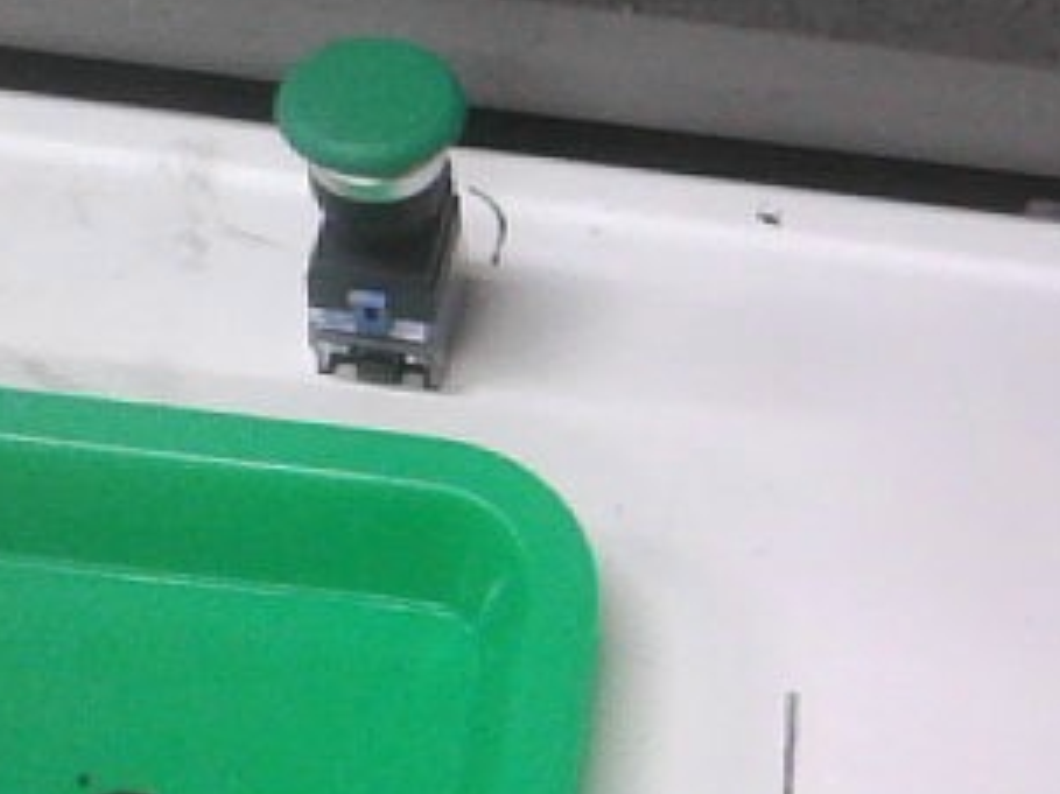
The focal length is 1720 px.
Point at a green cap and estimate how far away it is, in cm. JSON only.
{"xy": [365, 106], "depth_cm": 34.9}
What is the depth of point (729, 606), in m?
0.37
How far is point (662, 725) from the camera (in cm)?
35.3
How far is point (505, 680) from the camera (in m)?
0.33
